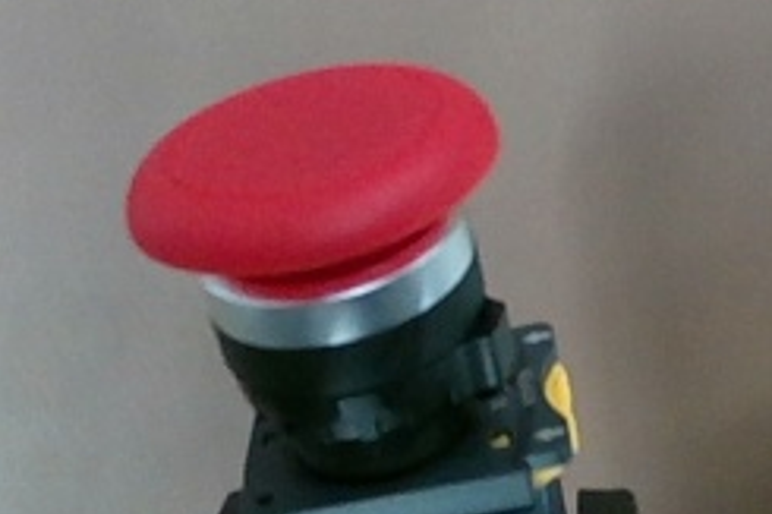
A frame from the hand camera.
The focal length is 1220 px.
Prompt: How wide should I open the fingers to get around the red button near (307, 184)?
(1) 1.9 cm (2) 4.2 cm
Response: 2

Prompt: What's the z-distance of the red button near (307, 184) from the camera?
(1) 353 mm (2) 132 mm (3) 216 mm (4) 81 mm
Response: 2

